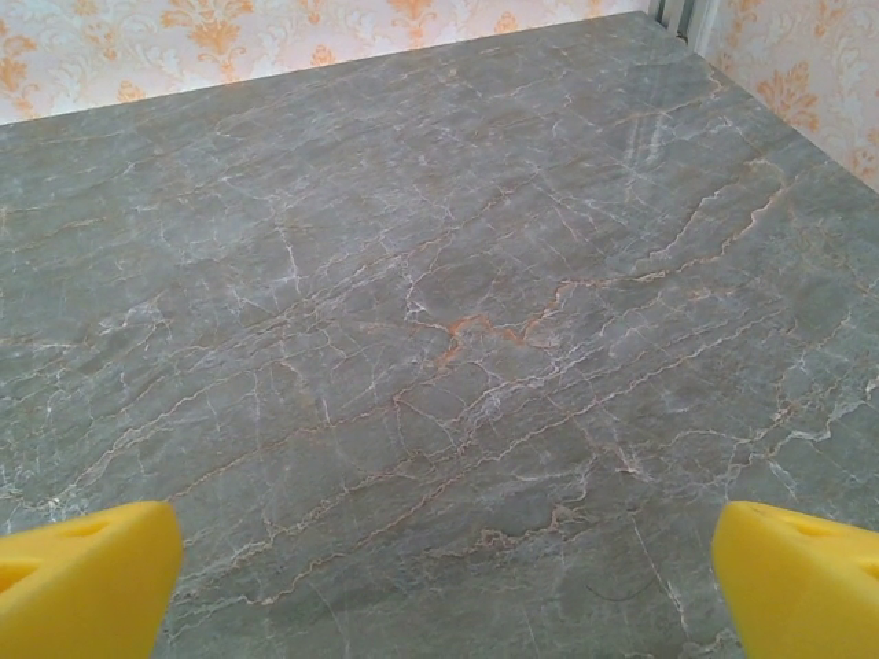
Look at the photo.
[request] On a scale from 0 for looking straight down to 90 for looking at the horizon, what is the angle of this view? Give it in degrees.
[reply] 40°
